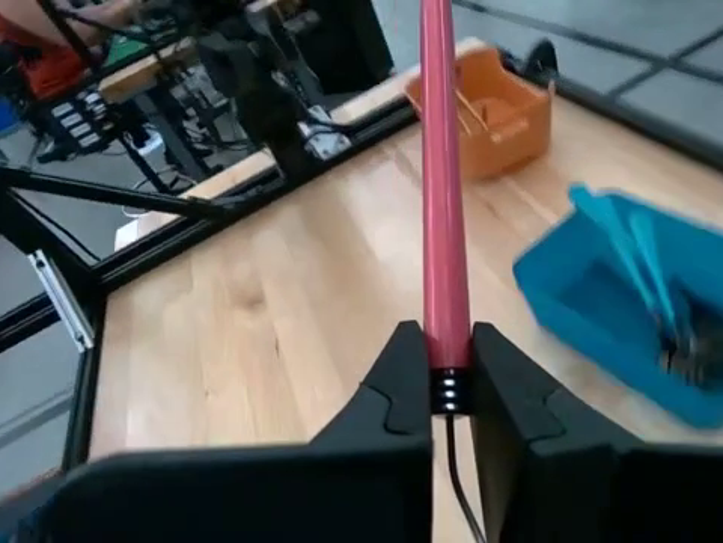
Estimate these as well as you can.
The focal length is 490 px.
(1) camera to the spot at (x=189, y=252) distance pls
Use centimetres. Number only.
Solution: 76.0
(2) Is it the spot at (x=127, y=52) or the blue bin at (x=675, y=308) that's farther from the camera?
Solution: spot at (x=127, y=52)
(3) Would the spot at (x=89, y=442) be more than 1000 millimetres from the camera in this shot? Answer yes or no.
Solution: No.
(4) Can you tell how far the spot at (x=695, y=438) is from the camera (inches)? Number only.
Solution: 12.6
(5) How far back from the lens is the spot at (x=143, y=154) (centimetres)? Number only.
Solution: 231.4
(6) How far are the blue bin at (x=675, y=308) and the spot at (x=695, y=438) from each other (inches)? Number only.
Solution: 3.9
